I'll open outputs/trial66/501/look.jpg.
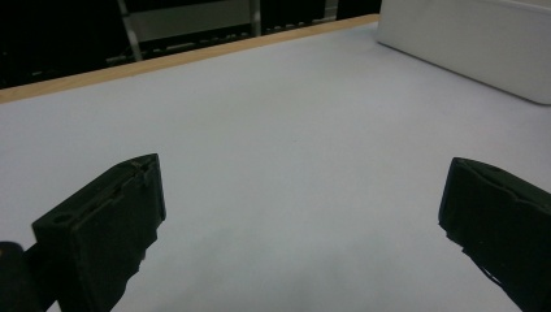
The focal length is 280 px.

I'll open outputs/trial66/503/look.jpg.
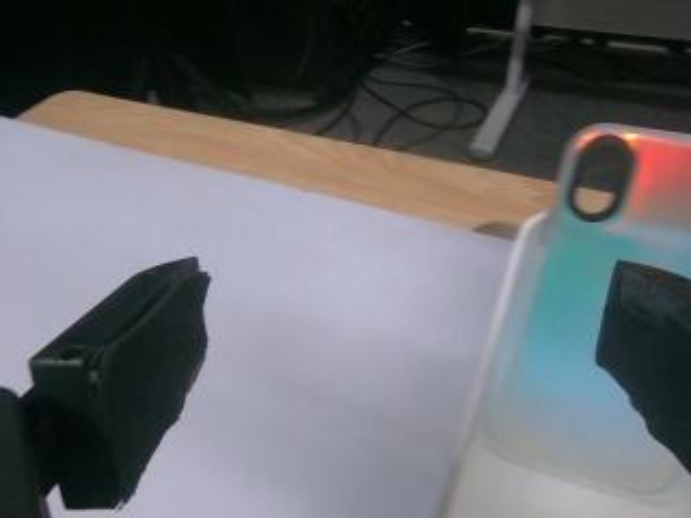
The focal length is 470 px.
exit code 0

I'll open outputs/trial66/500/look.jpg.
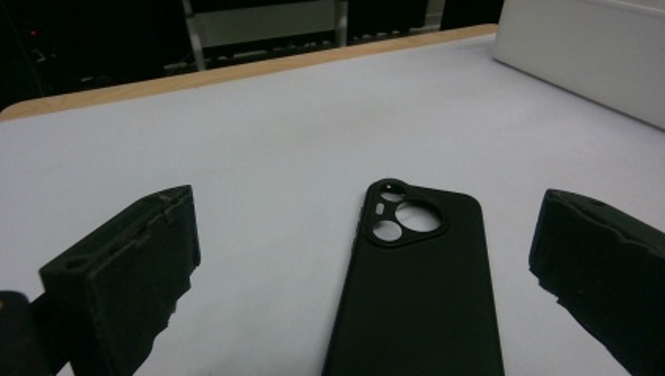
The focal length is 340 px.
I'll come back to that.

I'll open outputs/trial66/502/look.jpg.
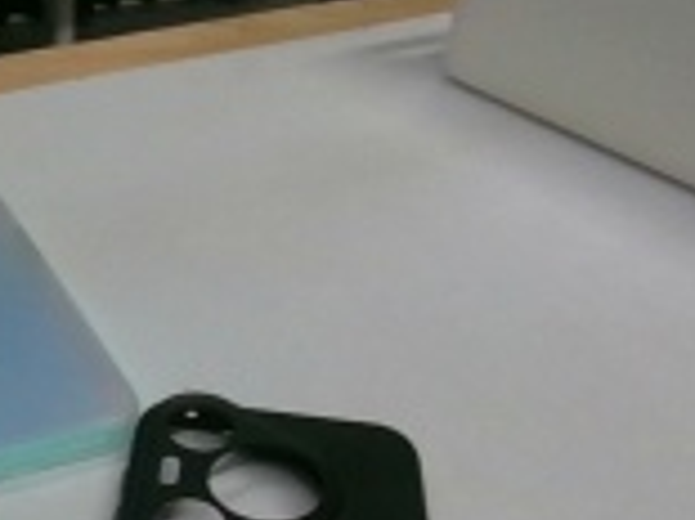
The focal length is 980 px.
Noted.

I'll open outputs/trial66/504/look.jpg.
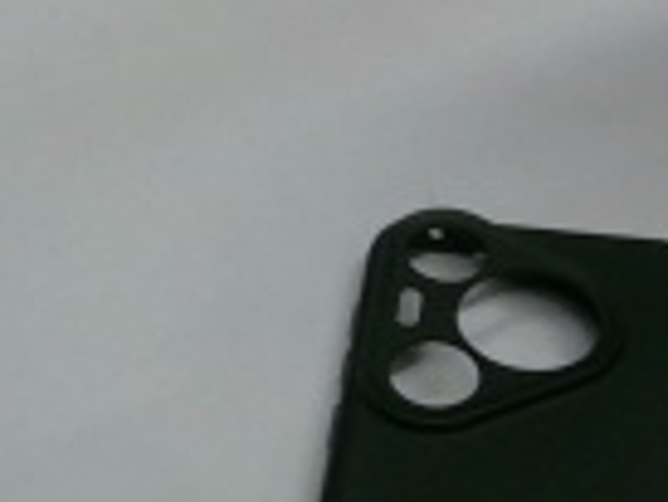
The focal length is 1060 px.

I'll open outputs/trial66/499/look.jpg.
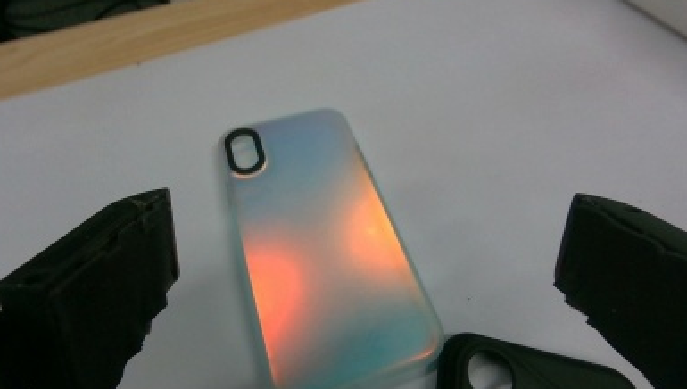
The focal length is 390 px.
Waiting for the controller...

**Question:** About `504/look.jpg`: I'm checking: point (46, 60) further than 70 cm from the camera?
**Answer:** No.

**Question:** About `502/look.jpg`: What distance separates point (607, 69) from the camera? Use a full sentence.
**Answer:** Looking through the camera, point (607, 69) is about 48.1 cm away.

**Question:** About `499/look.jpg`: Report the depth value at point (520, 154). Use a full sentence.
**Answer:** The distance between the lens and point (520, 154) is 23.0 cm.

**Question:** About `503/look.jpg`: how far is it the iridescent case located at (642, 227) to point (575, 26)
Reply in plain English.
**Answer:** Straight-line distance, the iridescent case located at (642, 227) to point (575, 26): 149.1 cm.

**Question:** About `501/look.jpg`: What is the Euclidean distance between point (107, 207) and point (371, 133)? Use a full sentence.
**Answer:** Measured in 3D, the distance from point (107, 207) to point (371, 133) is 25.5 cm.

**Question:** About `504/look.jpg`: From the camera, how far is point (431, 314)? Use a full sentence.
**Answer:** Point (431, 314) appears at a camera distance of 22.5 cm.

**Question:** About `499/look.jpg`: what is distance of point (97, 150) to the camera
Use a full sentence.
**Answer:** Relative to the camera, point (97, 150) sits at a depth of 21.4 cm.

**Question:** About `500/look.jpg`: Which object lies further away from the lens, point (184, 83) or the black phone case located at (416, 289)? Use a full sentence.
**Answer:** As for point (184, 83) and the black phone case located at (416, 289), the farther away is point (184, 83).

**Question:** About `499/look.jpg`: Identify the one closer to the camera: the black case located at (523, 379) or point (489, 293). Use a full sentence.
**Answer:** Looking at the black case located at (523, 379) and point (489, 293), what sits nearer the lens is the black case located at (523, 379).

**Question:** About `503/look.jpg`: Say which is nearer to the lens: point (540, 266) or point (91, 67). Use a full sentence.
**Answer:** Of point (91, 67) and point (540, 266), the one nearer the lens is point (540, 266).

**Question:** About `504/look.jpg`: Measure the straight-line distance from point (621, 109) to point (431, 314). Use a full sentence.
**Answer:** The 3D distance between point (621, 109) and point (431, 314) comes to 10.7 cm.

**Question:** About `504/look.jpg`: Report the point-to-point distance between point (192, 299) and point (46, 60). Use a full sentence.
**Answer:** distance from point (192, 299) to point (46, 60) is roughly 11.6 cm

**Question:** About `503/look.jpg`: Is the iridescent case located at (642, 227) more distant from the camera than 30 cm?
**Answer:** No.

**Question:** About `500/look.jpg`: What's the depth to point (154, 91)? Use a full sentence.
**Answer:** Relative to the camera, point (154, 91) sits at a depth of 40.9 cm.

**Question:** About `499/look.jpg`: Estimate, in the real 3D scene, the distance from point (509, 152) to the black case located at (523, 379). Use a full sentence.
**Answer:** From point (509, 152) to the black case located at (523, 379) it is 12.7 cm.

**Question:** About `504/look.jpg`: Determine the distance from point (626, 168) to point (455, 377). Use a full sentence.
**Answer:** The segment joining point (626, 168) and point (455, 377) has a length of 9.2 cm.

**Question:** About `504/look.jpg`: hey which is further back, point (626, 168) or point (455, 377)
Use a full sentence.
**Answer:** As for point (626, 168) and point (455, 377), the farther away is point (626, 168).

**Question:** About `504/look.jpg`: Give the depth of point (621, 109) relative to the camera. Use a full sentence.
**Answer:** The camera sees point (621, 109) at a depth of 29.5 cm.

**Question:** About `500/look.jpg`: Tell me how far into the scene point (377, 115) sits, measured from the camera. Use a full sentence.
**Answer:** Point (377, 115) is at a depth of 33.8 cm.

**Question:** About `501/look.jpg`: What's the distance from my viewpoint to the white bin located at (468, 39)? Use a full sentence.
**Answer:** The depth of the white bin located at (468, 39) is 35.4 cm.

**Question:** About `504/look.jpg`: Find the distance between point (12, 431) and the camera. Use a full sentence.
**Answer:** From the lens, point (12, 431) is about 21.4 cm away.

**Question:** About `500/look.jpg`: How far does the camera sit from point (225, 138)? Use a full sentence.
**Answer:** The camera sees point (225, 138) at a depth of 30.0 cm.

